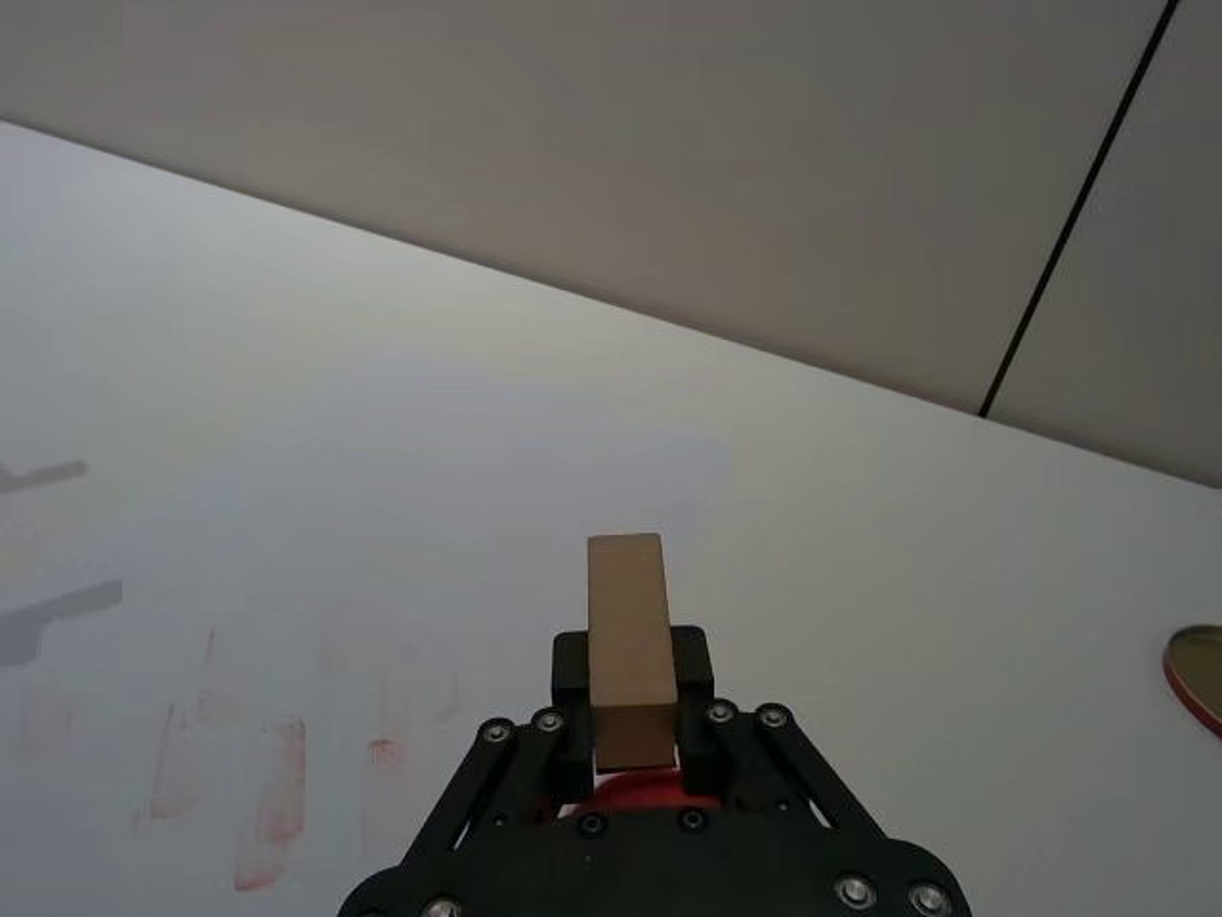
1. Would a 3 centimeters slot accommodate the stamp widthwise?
Yes.
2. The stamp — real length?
It's about 5.1 centimeters long.
